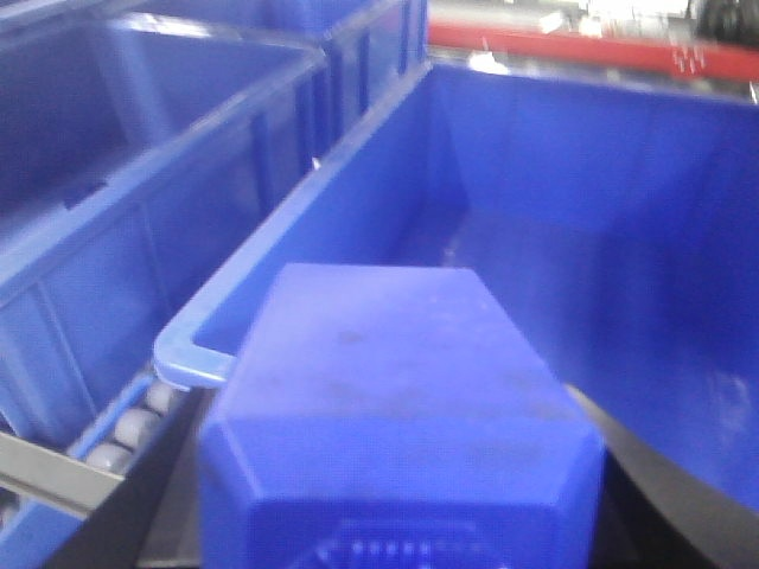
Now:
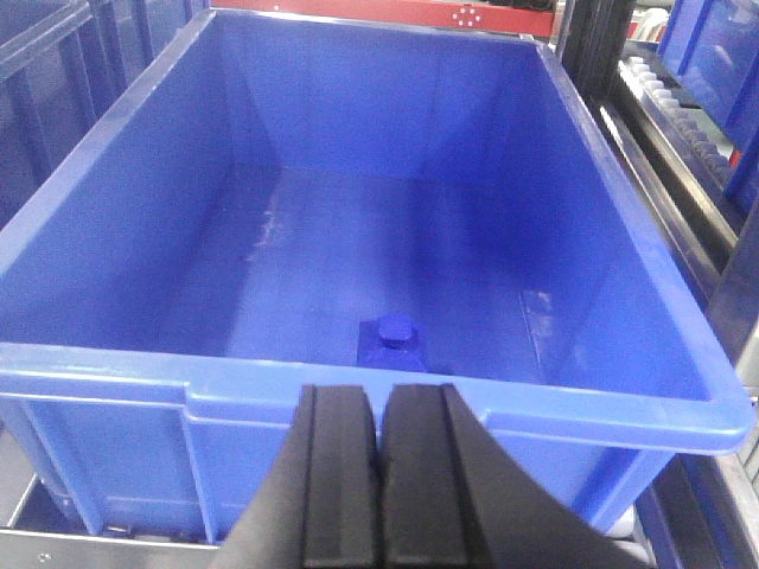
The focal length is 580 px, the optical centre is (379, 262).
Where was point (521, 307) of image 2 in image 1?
[710, 391]
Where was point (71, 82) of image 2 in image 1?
[300, 120]
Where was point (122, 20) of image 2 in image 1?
[348, 63]
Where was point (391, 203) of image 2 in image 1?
[577, 257]
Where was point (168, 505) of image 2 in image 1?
hidden
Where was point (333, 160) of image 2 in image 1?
[522, 207]
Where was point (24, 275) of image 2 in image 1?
[246, 293]
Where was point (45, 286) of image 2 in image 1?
[260, 303]
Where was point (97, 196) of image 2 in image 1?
[310, 229]
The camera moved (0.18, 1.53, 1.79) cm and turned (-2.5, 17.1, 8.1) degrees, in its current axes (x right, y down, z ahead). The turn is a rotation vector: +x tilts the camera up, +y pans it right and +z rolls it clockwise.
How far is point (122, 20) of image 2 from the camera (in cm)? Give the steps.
Match in image 1: (348, 63)
Lens distortion: small
Corrected for the turn = (348, 63) rotated by (2.5, -17.1, -8.1) degrees = (131, 39)
Parallax in y = 39 − 20 = 19 px
Pixels from centre = 39 − 262 = -223 px
Depth = (focal length × move down − pixels from centre × move ahead) ÷ parallax = (580 × 1.53 − (-223) × 1.79) ÷ 19 = (887.4 − (-399.17)) ÷ 19 = 1286.57 ÷ 19 = 67.7 cm
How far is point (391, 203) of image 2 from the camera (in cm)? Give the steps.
Match in image 1: (577, 257)
Lens distortion: small
Corrected for the turn = (577, 257) rotated by (2.5, -17.1, -8.1) degrees = (393, 218)
Parallax in y = 218 − 203 = 15 px
Pixels from centre = 218 − 262 = -44 px
Depth = (focal length × move down − pixels from centre × move ahead) ÷ parallax = (580 × 1.53 − (-44) × 1.79) ÷ 15 = (887.4 − (-78.76)) ÷ 15 = 966.16 ÷ 15 = 64.4 cm
